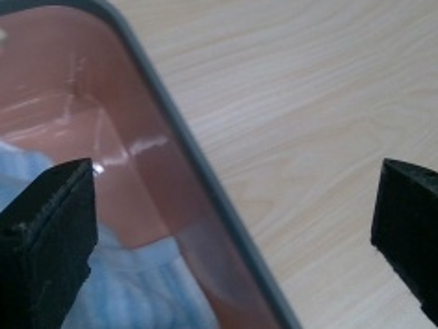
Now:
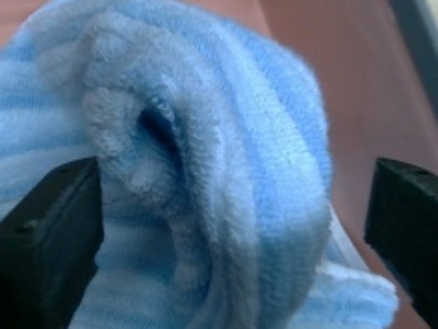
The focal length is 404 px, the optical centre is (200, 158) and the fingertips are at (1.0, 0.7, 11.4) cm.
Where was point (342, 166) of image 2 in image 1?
[187, 234]
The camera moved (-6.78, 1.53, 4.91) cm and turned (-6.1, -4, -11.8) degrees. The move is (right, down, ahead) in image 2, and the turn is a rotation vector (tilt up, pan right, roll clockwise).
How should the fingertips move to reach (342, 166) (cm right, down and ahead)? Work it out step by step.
In image 1: (187, 234)
Lens distortion: small
Without the rotation = (187, 234) rotated by (6.1, 4, 11.8) degrees = (204, 189)
Disparity in x = 204 - 342 = -138 px
Pixels from centre = 204 - 200 = 4 px
Depth = (focal length * move right - pixels from centre * move ahead) / disparity = (404 * (-6.78) - 4 * 4.91) / (-138) = (-2739.12 - 19.64) / (-138) = -2758.76 / (-138) = 20.0 cm
Right of the camera = (x - centre x) * depth / focal length = (342 - 200) * 20.0 / 404 = 7.0 cm
Down from the camera = (y - centre y) * depth / focal length = (166 - 158) * 20.0 / 404 = 0.4 cm
Offset = (right, down, depth) - fingertips = (7.0, 0.4, 20.0) - (1.0, 0.7, 11.4) = (6.0, -0.3, 8.6) cm
Between the fingers? no
